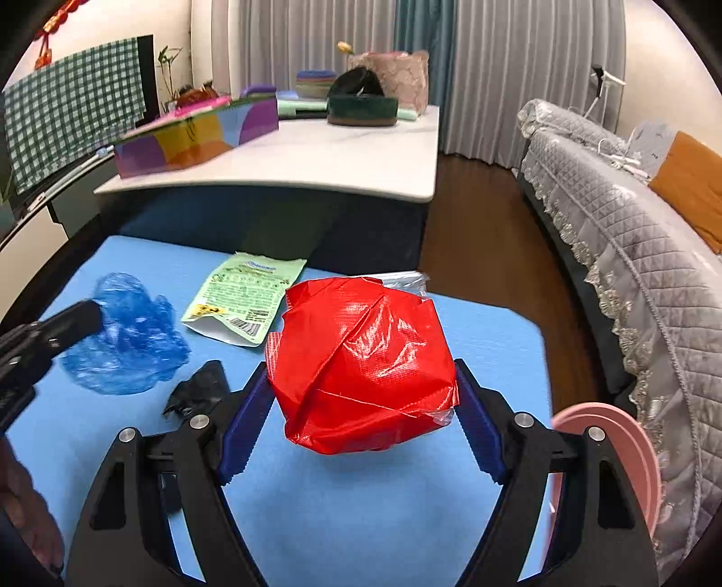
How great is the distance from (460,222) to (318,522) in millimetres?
1093

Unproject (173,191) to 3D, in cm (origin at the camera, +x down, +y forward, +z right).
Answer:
(-13.1, 27.0, -23.5)

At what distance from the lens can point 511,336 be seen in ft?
0.778

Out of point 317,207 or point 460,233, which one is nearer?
point 317,207

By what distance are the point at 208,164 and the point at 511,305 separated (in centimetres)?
78.1

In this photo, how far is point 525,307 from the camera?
2.312 feet

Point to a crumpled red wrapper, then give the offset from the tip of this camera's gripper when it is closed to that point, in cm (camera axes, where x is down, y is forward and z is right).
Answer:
[366, 366], offset (-1.2, -3.3, 0.1)

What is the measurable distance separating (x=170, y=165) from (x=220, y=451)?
1.282 ft

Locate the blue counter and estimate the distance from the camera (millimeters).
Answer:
(361, 519), 132 millimeters

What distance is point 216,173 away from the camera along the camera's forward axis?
26.6 cm

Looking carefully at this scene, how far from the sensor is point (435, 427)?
93 millimetres

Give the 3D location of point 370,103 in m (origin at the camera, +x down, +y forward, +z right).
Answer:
(-0.359, 0.424, 0.018)

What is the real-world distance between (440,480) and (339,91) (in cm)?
71.0

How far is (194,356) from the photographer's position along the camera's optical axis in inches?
8.34

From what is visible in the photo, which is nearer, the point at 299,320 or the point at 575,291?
the point at 299,320

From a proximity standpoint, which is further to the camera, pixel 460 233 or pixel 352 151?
pixel 460 233

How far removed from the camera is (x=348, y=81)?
50.7 centimetres

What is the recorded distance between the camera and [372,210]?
235mm

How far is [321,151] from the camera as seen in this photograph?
307 millimetres
